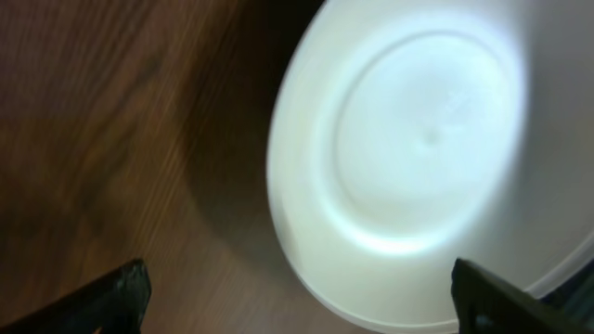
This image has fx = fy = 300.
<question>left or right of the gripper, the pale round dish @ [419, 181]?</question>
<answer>Right</answer>
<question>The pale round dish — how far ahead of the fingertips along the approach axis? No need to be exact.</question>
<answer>10 centimeters</answer>
